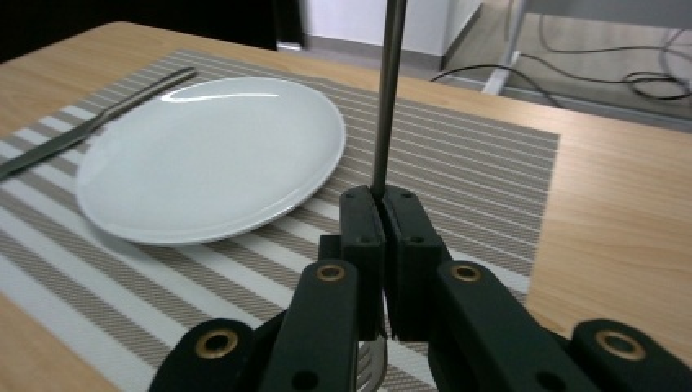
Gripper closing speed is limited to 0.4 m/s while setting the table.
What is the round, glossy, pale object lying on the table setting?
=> It is a white dinner plate.
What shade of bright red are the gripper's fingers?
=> They aren't red; they're black.
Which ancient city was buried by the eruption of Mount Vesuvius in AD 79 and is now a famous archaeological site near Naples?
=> The city was Pompeii.
How far from the camera would you say the white plate at pixel [212, 154] is?
=> Estimated at 28.7 centimetres.
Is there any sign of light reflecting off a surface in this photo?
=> Yes, a bright streak of reflected light shows near the plate's far rim.
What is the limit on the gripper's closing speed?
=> 0.4 m/s
